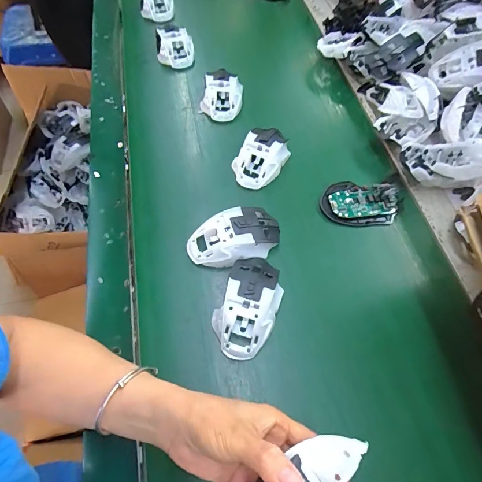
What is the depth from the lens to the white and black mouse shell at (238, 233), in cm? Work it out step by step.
Edges: (186, 247), (279, 226)
Physical size across the view: about 12.1 cm
Size in the image = sqrt((279 - 186)^2 + (247 - 226)^2) = 95 px
Focal length: about 340 px
Distance from the camera = focal length * physical size / size in the image = 340 * 12.1 / 95 = 43.3 cm
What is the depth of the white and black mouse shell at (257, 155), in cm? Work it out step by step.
Edges: (277, 129), (245, 188)
Physical size across the view: about 9.9 cm
Size in the image = sqrt((277 - 245)^2 + (188 - 129)^2) = 67 px
Distance from the camera = focal length * physical size / size in the image = 340 * 9.9 / 67 = 50.2 cm
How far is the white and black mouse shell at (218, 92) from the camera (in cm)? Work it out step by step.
Edges: (221, 68), (221, 122)
Physical size across the view: about 9.1 cm
Size in the image = 122 - 68 = 54 px
Distance from the camera = focal length * physical size / size in the image = 340 * 9.1 / 54 = 57.3 cm
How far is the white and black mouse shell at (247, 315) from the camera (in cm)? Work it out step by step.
Edges: (267, 262), (227, 357)
Physical size across the view: about 11.8 cm
Size in the image = sqrt((267 - 227)^2 + (357 - 262)^2) = 103 px
Distance from the camera = focal length * physical size / size in the image = 340 * 11.8 / 103 = 39.0 cm
